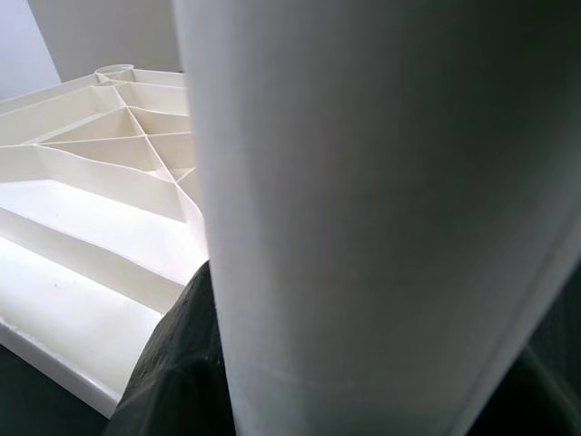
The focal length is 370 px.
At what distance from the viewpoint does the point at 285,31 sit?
4.4 cm

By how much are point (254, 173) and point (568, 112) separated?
40 mm

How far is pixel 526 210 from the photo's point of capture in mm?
50

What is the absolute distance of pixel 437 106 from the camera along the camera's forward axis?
0.043m

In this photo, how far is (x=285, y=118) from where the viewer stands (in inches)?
1.87

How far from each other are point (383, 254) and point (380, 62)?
2.5cm

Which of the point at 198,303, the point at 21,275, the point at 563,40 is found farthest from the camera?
the point at 21,275

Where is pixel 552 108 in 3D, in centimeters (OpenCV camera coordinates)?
(3.1, -1.3, 4.3)

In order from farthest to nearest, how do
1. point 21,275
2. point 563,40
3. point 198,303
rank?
point 21,275 → point 198,303 → point 563,40

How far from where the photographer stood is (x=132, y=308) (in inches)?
6.56

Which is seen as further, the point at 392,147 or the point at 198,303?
the point at 198,303

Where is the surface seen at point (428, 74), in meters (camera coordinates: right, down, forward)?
(0.016, -0.016, 0.042)

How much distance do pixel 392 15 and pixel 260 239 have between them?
3.4 centimetres

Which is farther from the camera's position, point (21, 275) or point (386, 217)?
point (21, 275)

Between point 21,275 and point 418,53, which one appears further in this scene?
point 21,275

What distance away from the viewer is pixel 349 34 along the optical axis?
0.042 metres

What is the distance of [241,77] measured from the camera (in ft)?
0.164

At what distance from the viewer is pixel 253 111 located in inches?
1.96

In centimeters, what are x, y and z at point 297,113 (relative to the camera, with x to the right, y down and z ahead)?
(0.1, -1.3, 4.7)

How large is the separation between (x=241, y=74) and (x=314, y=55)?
1.1 cm

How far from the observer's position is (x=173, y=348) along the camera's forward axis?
0.061m
